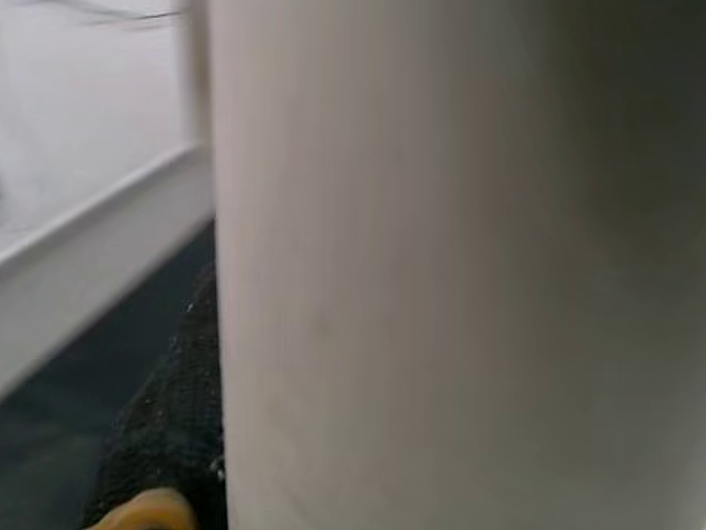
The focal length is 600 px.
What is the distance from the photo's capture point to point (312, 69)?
4.6cm

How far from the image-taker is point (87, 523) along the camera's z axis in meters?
0.063

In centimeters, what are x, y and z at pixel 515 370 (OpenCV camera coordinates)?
(1.4, 0.9, 5.1)

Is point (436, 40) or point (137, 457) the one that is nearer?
point (436, 40)

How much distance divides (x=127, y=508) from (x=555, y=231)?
0.052 m

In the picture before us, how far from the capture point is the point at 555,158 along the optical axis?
0.045m

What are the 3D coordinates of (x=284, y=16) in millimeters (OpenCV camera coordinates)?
(-5, -20, 46)

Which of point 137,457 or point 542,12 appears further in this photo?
point 137,457

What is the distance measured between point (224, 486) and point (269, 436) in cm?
1.0

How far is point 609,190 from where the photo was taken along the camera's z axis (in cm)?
4.6

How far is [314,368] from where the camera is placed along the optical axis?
0.056 metres

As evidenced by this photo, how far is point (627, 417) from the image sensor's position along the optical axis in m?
0.056

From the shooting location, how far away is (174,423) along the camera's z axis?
0.066 metres

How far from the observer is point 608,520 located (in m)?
0.063

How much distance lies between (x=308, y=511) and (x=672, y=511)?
0.038 meters
